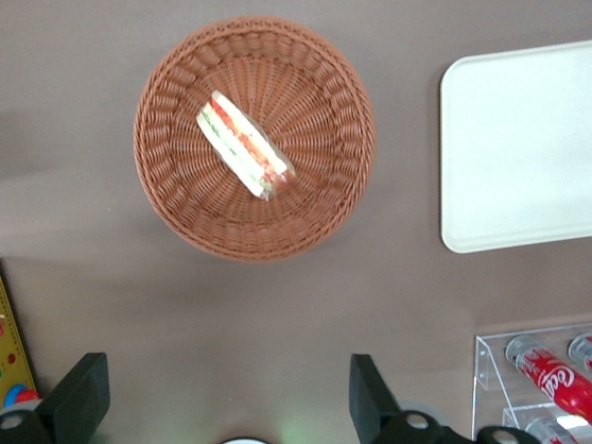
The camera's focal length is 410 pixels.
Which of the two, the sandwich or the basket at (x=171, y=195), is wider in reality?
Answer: The basket.
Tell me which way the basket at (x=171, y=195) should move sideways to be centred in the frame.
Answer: Right.
